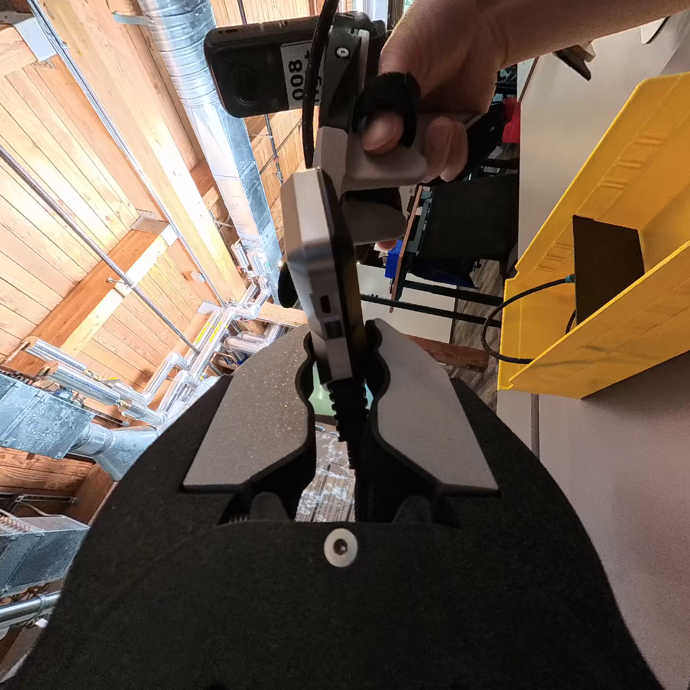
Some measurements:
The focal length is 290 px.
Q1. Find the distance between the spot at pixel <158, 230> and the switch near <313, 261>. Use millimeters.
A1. 3100 millimeters.

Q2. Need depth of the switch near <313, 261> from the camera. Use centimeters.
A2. 7.5 centimeters.

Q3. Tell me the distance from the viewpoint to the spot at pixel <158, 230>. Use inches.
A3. 99.5 inches.

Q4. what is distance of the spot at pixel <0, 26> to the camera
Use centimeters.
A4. 142.6 centimeters.

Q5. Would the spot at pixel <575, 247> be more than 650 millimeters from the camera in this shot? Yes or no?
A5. No.

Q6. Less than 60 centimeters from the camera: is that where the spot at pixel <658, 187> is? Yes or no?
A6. Yes.

